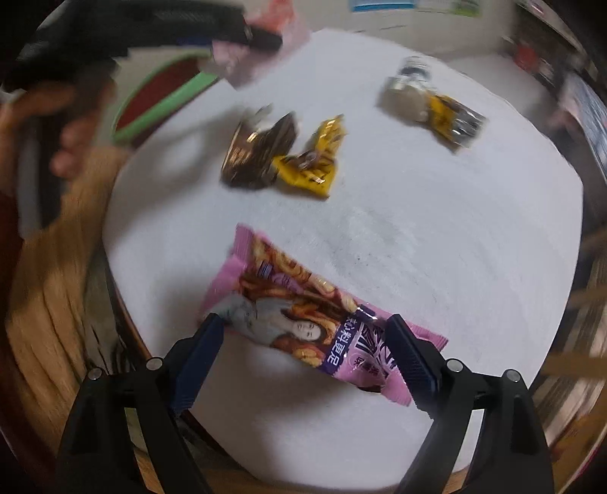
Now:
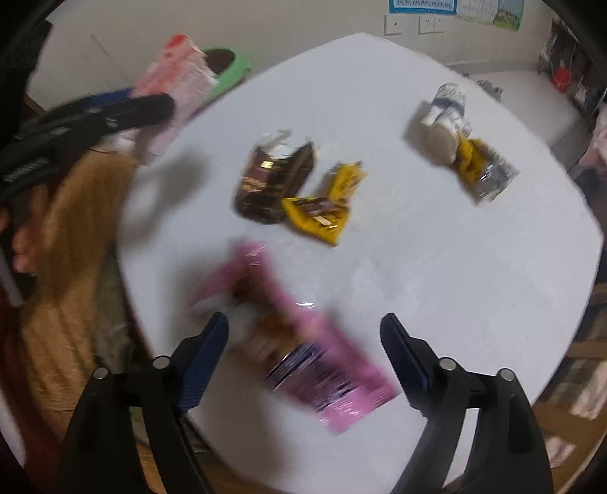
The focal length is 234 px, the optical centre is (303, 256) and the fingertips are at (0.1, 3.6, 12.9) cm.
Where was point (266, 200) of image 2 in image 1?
[254, 167]
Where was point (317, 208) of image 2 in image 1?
[305, 160]
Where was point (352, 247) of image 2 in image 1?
[343, 199]
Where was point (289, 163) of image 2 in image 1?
[273, 134]
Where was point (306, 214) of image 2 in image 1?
[296, 168]
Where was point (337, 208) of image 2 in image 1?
[324, 160]
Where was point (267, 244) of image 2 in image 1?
[260, 207]
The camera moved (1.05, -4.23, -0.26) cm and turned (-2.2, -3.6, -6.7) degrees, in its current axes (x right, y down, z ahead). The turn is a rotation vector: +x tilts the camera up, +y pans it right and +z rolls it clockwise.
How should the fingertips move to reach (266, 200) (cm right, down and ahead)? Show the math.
Same point in image 1: (254, 167)
Lens distortion: too large to triangulate
Estimated depth ≈ 19.1 cm
Right of the camera ≈ -3.1 cm
Down from the camera ≈ -4.7 cm
From the fingertips = (right, down, depth) − fingertips = (-3.1, -4.7, 19.1) − (0.1, 3.6, 12.9) = (-3.2, -8.3, 6.2) cm
Between the fingers? no
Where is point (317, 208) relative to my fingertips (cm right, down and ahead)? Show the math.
Same point in image 1: (305, 160)
Lens distortion: too large to triangulate
Estimated depth ≈ 17.7 cm
Right of the camera = (x − centre x) × depth ÷ focal length = (317 − 303) × 17.7 ÷ 234 = 1.1 cm
Down from the camera = (y − centre y) × depth ÷ focal length = (208 − 256) × 17.7 ÷ 234 = -3.6 cm
From the fingertips = (right, down, depth) − fingertips = (1.1, -3.6, 17.7) − (0.1, 3.6, 12.9) = (1.0, -7.2, 4.8) cm
Between the fingers? no
